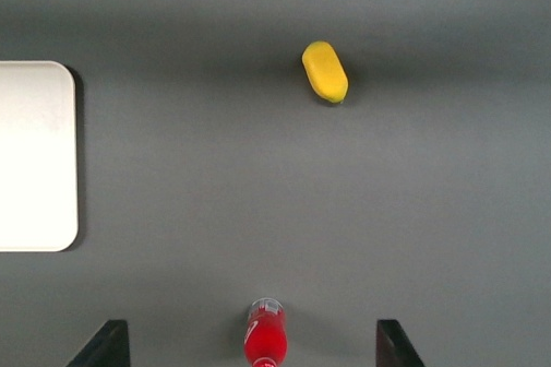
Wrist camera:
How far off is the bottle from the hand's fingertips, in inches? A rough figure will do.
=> About 14 inches.
